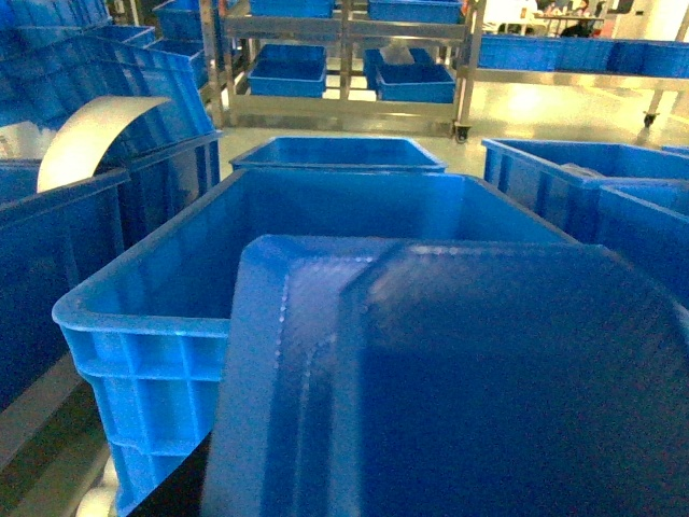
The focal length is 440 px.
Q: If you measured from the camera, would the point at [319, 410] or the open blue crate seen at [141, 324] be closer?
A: the point at [319, 410]
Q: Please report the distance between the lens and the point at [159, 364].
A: 20.3cm
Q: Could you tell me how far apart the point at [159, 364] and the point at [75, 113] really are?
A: 48.4cm
